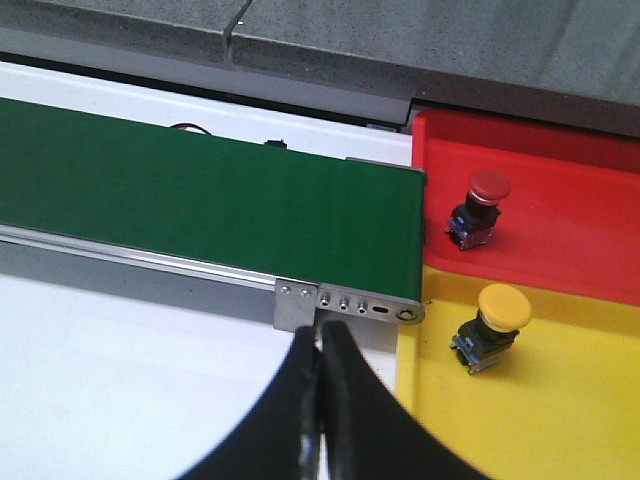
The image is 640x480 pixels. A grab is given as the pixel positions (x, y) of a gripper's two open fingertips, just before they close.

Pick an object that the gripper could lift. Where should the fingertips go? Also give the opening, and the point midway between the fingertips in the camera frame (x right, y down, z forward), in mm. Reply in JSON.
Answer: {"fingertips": [[449, 193], [511, 217]], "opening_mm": 60, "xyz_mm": [155, -22, 469]}

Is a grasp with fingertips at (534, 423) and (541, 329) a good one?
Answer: No

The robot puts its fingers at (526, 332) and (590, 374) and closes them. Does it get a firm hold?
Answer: No

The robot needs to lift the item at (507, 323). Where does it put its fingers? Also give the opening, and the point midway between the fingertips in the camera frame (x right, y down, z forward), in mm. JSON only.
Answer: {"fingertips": [[457, 304], [528, 349]], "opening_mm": 59, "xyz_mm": [134, 75, 379]}

